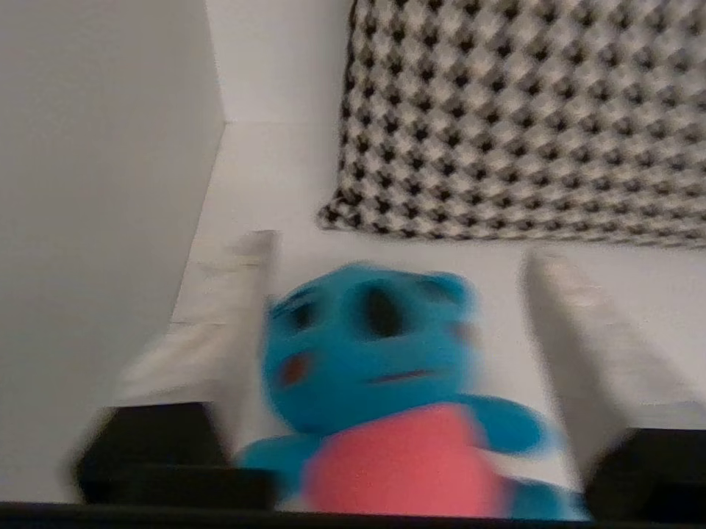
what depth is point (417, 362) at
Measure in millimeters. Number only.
216

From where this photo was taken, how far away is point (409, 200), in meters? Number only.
0.384

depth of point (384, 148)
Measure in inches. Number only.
14.9

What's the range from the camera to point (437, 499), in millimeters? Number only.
192

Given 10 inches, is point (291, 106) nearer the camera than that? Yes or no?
No.

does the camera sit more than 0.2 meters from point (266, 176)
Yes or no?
Yes.

